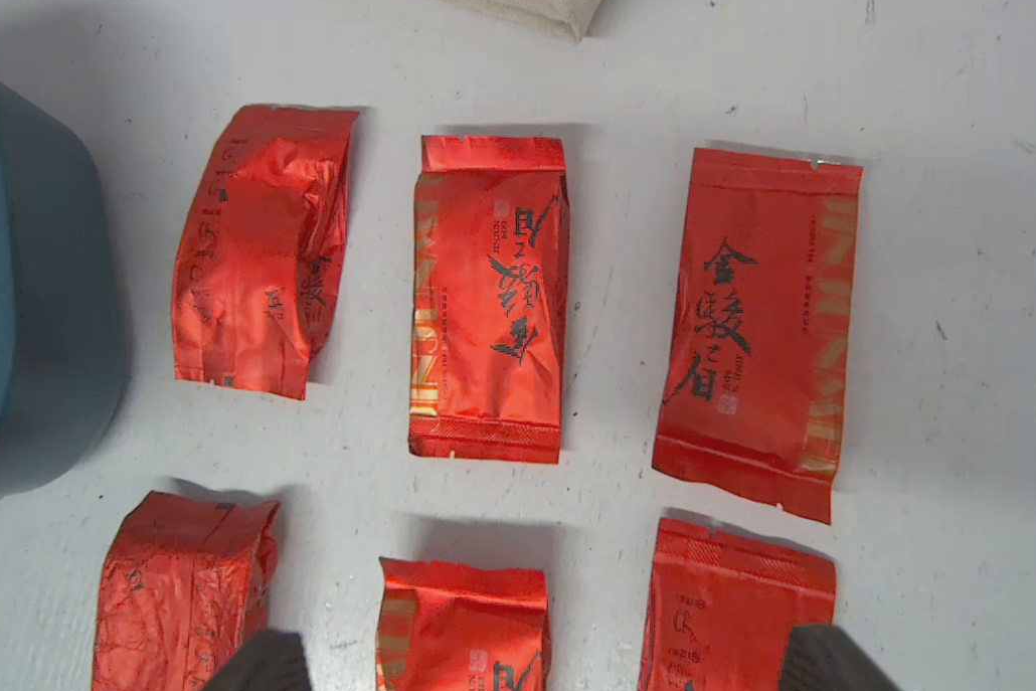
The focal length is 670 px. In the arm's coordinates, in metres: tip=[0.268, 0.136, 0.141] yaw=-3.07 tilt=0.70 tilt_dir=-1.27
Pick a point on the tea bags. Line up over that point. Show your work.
Tea bags: pixel (491, 304)
Going straight down, the gripper lands at: (578, 517)
Gap right in the picture: about -0.026 m
Gap up in the picture: about 0.064 m
Picture right, in the arm's axes = (cos(yaw), sin(yaw)) = (cos(-3.07), sin(-3.07)) = (-0.997, -0.072)
Picture up, in the arm's axes = (-sin(yaw), cos(yaw)) = (0.072, -0.997)
Move = gap right * picture right + gap up * picture up = -0.026 * (-0.997, -0.072) + 0.064 * (0.072, -0.997) = (0.031, -0.062) m
Goal = tip + move = (0.268, 0.136) + (0.031, -0.062) = (0.299, 0.074) m
Distance to move = sqrt(0.031^2 + (-0.062)^2) = 0.069 m
Lined up before the move (within 0.02 m)? 0.069 >= 0.02, so no
